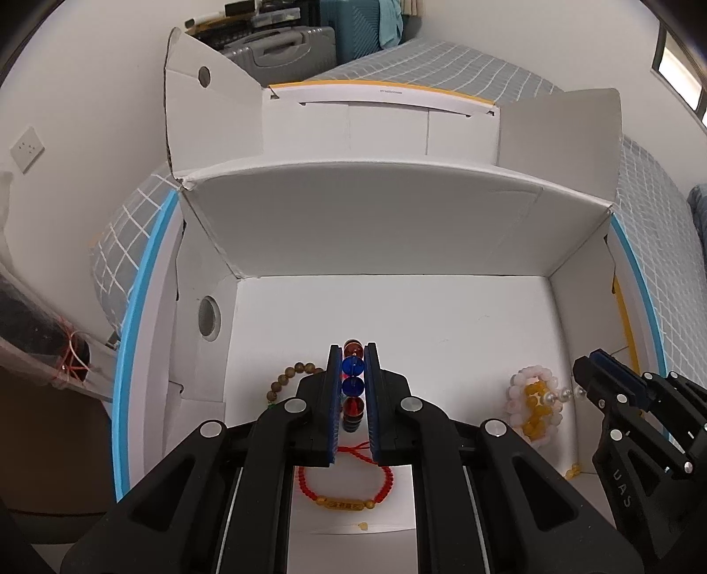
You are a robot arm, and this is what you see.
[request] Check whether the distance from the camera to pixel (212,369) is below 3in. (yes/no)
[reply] No.
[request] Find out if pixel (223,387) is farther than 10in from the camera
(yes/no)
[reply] No.
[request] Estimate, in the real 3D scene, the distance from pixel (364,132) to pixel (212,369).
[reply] ~12.7in.
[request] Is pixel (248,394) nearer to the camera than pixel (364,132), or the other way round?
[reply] Pixel (248,394).
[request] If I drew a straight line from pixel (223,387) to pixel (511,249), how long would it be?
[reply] ~10.3in.
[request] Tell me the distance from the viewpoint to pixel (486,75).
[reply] ~22.9in.
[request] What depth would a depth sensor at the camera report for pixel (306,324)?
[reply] ~8.5in.
